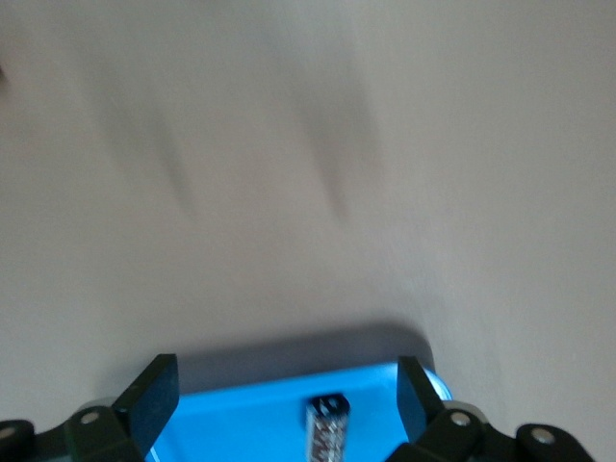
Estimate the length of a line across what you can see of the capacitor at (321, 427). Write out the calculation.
Physical size ≈ 2.8 cm
Edges: (307, 427), (347, 427)
Size in pixels = 347 − 307 = 40 px
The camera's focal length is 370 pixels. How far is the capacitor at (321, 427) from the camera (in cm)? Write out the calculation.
Depth = focal length × physical size ÷ size in pixels = 370 × 2.8 ÷ 40 = 25.9 cm
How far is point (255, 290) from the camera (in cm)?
25.8
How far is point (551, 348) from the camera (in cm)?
25.8
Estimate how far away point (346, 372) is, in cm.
24.5
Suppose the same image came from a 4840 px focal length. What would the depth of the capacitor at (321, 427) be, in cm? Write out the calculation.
Depth = focal length × physical size ÷ size in pixels = 4840 × 2.8 ÷ 40 = 338.8 cm
